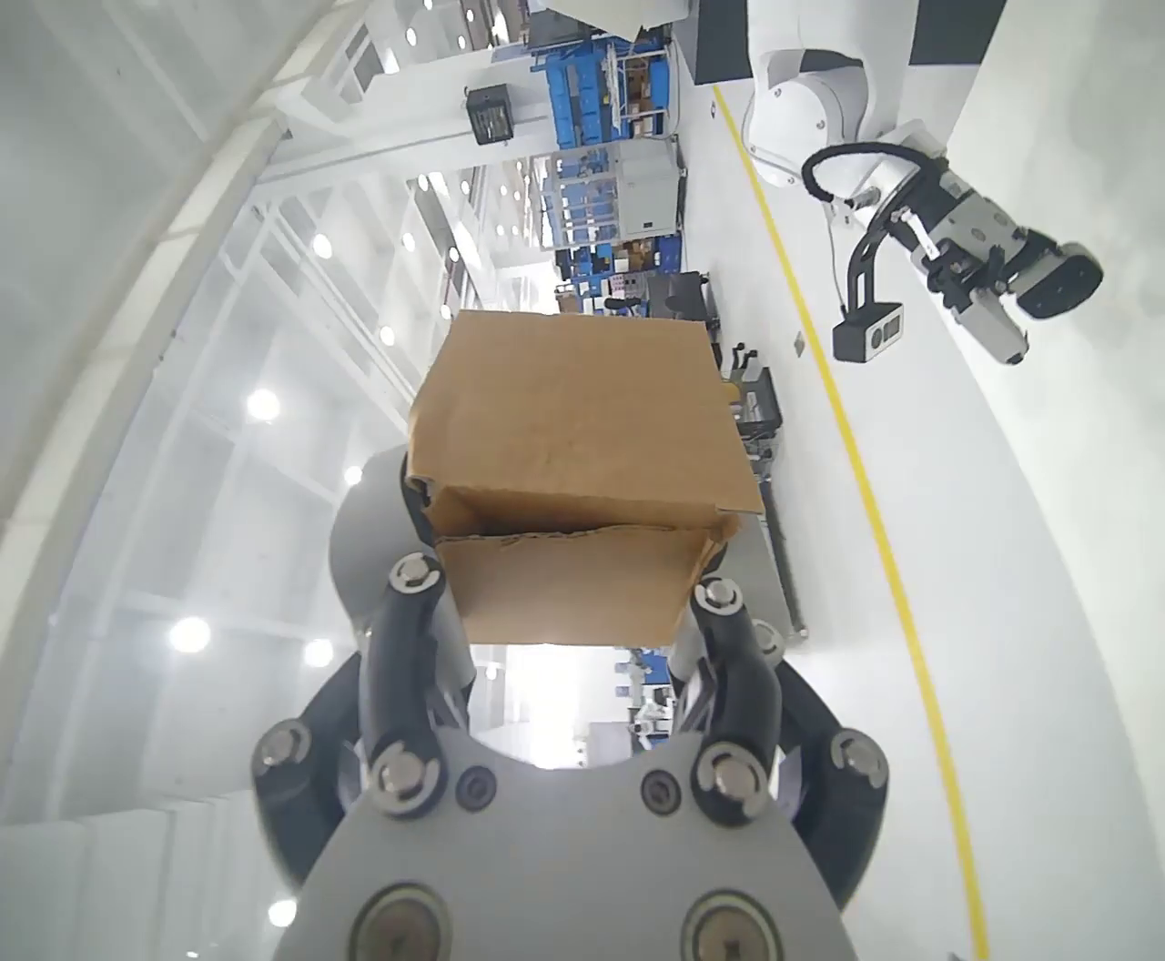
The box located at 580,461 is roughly 79 mm across.
